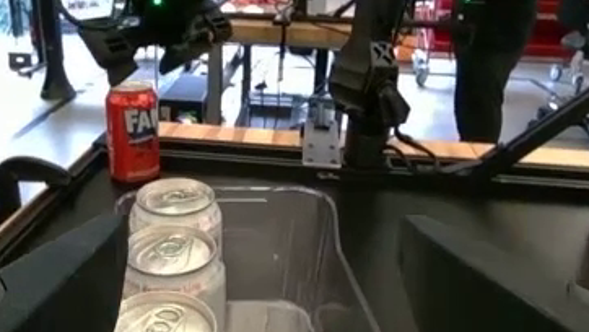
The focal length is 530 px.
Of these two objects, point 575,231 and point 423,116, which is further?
point 423,116

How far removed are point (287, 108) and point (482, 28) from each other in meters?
1.20

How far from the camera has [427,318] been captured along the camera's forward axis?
3.94 inches

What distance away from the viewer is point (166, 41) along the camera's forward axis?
20.84 inches

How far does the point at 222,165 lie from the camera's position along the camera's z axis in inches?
28.63

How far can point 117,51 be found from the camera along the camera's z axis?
1.663ft

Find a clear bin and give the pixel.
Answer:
(344,256)

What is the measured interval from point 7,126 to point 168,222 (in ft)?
10.41

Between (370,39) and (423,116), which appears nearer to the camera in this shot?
(370,39)

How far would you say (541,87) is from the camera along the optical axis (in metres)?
4.01

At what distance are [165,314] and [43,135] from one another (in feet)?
9.94

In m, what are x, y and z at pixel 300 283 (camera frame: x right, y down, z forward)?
(0.003, 0.102, 0.467)

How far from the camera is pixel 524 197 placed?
0.71 meters

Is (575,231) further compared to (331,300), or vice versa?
(575,231)

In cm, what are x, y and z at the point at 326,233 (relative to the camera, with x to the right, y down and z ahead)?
(2.3, 5.4, 43.5)

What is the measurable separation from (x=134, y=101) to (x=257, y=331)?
1.075 feet

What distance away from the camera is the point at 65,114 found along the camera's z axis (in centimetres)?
325.9

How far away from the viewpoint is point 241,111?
2.86 metres
